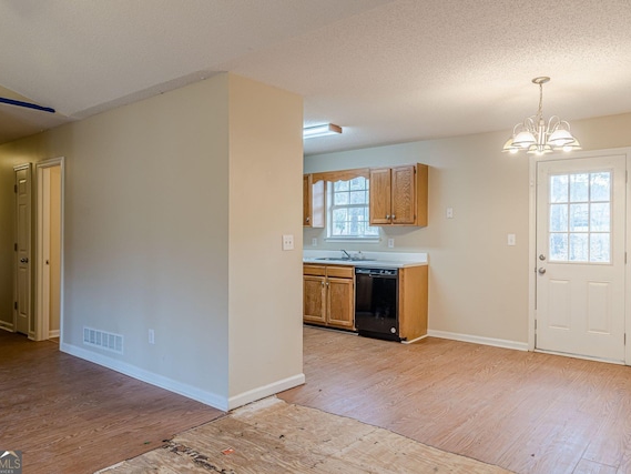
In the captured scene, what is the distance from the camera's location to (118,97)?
3.76 metres

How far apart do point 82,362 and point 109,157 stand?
6.36ft

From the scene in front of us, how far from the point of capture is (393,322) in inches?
201

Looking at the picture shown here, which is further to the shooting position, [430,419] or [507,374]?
[507,374]

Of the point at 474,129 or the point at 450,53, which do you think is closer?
the point at 450,53

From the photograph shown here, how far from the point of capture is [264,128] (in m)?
3.43

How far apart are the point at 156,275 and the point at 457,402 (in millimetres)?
2479

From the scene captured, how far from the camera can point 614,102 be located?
3.92m

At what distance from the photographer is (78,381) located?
12.3ft

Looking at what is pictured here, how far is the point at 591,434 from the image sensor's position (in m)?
2.84

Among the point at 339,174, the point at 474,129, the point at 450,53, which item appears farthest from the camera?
the point at 339,174

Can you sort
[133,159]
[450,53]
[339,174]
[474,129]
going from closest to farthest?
[450,53] < [133,159] < [474,129] < [339,174]

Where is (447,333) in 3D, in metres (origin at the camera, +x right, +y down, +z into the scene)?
(1.52, 1.11, 5.37)

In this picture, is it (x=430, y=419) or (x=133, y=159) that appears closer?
(x=430, y=419)

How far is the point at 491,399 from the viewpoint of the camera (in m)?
3.41

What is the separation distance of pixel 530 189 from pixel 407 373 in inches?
90.7

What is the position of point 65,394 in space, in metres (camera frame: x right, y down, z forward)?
(-1.88, 1.18, 3.44)

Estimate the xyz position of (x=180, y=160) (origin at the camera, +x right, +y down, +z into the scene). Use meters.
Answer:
(-1.03, -0.58, 3.51)

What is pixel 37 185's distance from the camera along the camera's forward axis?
5109 millimetres

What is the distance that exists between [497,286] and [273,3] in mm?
3811

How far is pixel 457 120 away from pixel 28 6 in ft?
11.8

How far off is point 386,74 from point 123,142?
232 cm

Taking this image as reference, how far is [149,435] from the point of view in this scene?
276 centimetres
